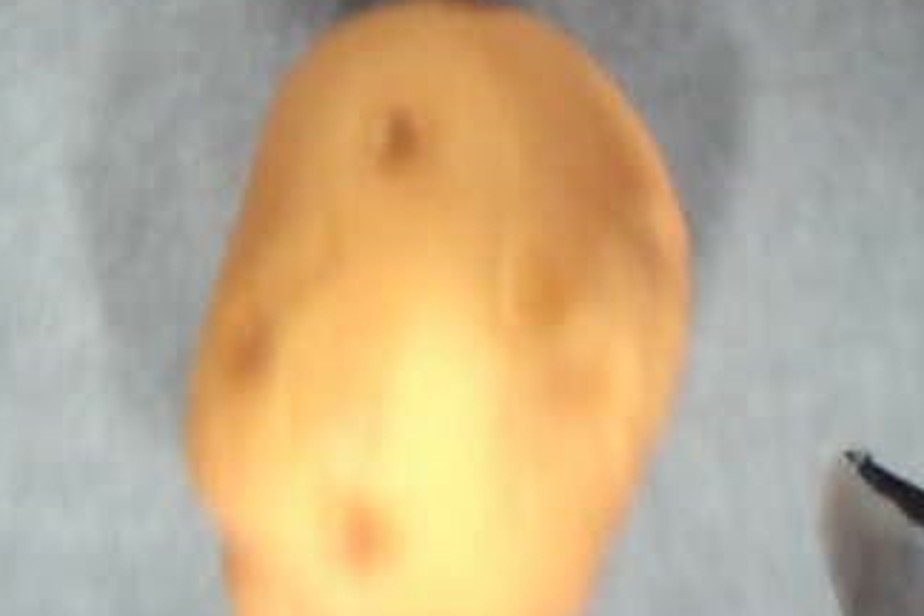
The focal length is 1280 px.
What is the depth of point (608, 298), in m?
0.159
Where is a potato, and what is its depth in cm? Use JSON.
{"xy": [443, 346], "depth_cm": 15.8}
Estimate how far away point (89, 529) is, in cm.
22.8
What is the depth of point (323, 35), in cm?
18.8
